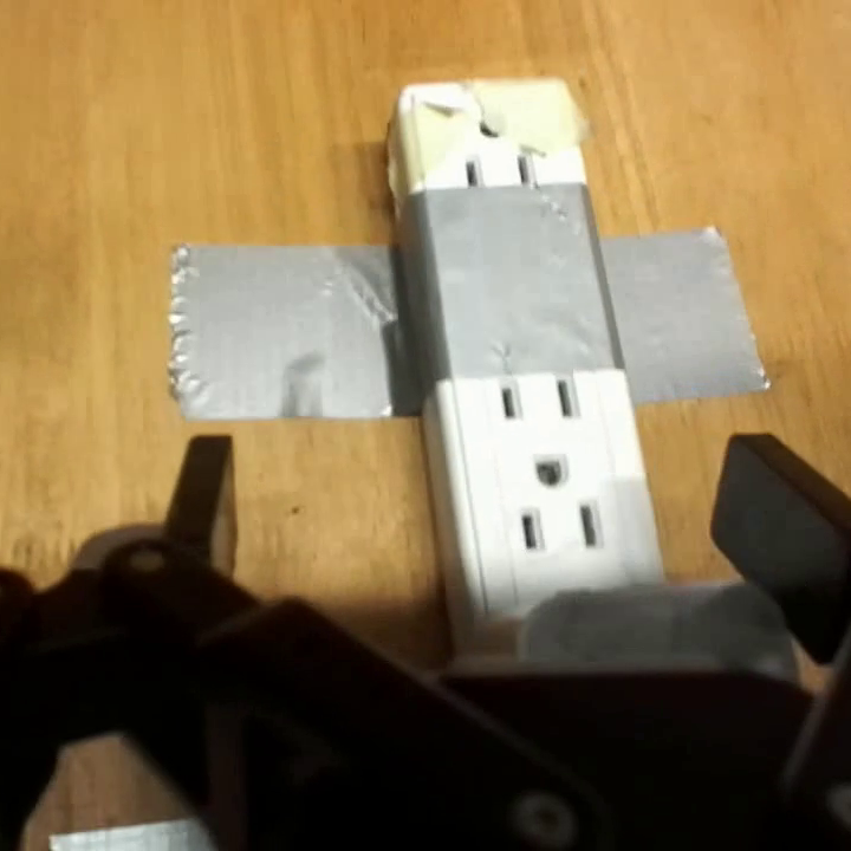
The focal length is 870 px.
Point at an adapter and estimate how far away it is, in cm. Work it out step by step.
Pixel: (510, 454)
Edges: (419, 377), (618, 342)
Size in pixels = sqrt((618 - 419)**2 + (377 - 342)**2) = 202 px
Real size ~ 4.7 cm
Depth = focal length * real size / size in pixels = 870 * 4.7 / 202 = 20.2 cm
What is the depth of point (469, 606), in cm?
18.4
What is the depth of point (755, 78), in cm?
26.0
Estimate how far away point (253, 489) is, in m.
0.215
